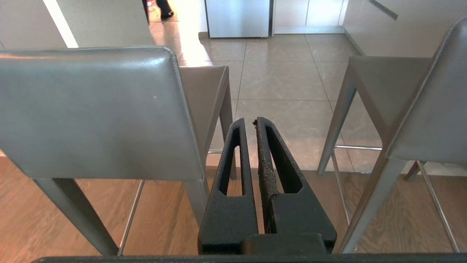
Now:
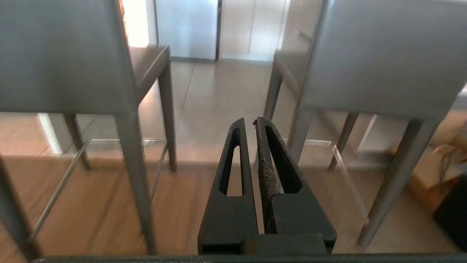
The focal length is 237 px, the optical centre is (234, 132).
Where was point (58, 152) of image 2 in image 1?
hidden
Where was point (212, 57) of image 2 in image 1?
[265, 35]
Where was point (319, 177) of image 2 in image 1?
[393, 189]
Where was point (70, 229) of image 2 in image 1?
[146, 238]
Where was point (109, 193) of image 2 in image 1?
[176, 201]
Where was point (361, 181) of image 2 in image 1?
[448, 196]
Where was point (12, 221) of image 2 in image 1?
[104, 245]
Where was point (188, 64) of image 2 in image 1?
[239, 42]
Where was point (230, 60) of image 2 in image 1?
[284, 34]
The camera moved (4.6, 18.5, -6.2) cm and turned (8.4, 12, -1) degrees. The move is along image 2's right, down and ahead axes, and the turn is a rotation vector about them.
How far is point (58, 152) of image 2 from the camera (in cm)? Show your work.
Match in image 1: hidden, so can't triangulate
Depth by eye ≈ 109.3 cm
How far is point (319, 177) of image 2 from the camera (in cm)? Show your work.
Match in image 1: (393, 189)
Lens distortion: small
With the camera's turn undone = (393, 189) rotated by (-8.4, -12, 1) degrees = (333, 221)
Parallax in y = 221 - 177 = 44 px
Pixels from centre = 221 - 132 = 89 px
Depth = (focal length * move down - pixels from centre * move ahead) / parallax = (237 * 18.5 - 89 * (-6.2)) / 44 = (4384.5 - (-551.8)) / 44 = 4936.3 / 44 = 112.2 cm
